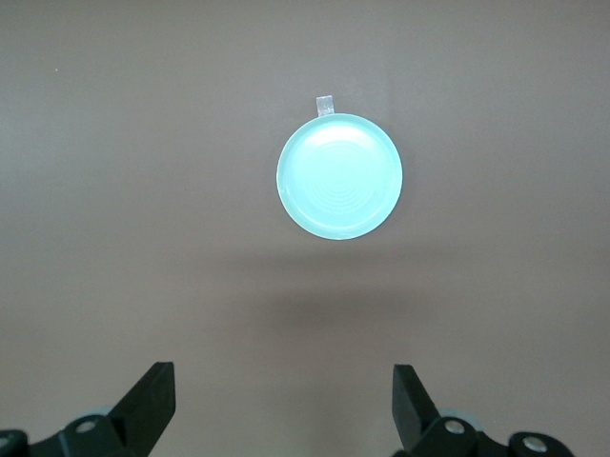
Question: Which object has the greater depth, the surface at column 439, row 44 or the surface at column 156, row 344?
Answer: The surface at column 156, row 344.

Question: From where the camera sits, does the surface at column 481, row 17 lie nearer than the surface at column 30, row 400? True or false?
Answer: True.

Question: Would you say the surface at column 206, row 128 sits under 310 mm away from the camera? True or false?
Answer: False.

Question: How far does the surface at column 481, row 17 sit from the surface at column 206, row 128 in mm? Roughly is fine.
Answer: 418 mm.

